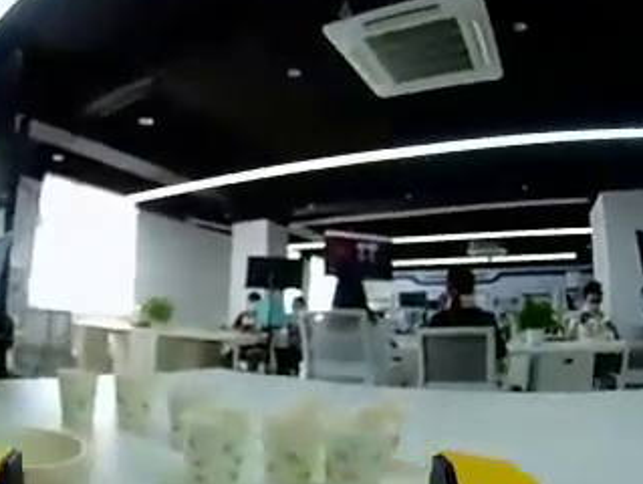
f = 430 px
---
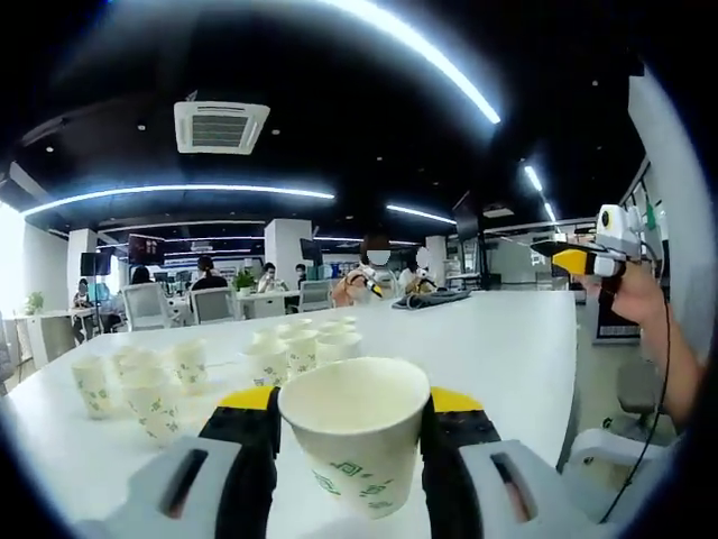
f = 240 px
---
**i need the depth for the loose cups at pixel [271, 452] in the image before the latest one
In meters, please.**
approximately 0.39 metres

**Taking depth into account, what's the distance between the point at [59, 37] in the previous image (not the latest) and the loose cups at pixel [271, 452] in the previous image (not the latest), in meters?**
approximately 3.26 metres

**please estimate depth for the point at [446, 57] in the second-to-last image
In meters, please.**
approximately 2.43 metres

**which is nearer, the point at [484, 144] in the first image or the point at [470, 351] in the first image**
the point at [470, 351] in the first image

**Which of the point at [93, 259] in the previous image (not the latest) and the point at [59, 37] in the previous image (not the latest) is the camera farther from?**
the point at [93, 259] in the previous image (not the latest)

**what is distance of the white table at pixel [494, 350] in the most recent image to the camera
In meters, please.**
approximately 0.43 metres

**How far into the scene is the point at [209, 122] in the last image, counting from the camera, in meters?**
approximately 1.55 metres

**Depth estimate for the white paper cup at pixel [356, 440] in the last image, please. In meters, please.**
approximately 0.07 metres

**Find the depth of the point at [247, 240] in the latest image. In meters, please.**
approximately 5.72 metres

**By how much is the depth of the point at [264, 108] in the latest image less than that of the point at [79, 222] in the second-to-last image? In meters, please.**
3.56 metres

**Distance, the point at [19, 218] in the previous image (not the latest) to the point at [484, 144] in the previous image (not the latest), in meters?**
approximately 5.34 metres

